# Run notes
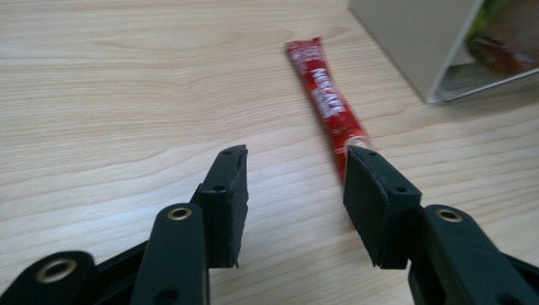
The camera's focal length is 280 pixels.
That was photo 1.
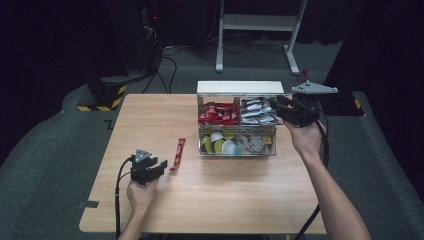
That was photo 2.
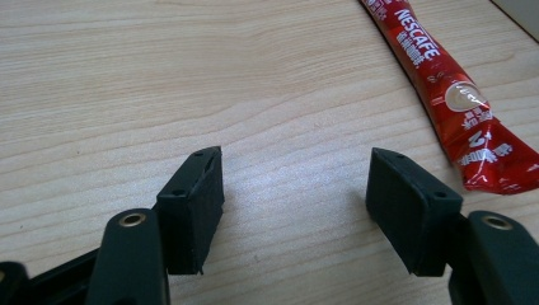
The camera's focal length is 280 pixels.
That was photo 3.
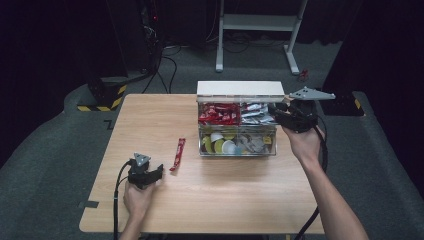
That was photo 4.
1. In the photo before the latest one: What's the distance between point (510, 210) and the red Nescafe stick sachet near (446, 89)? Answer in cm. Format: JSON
{"value_cm": 5.5}
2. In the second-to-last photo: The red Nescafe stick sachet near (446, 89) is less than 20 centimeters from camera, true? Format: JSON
{"value": true}
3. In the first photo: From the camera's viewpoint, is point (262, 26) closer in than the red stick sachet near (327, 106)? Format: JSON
{"value": false}
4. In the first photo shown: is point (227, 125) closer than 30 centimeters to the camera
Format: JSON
{"value": true}
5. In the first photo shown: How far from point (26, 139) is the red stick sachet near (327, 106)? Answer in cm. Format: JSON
{"value_cm": 16.0}
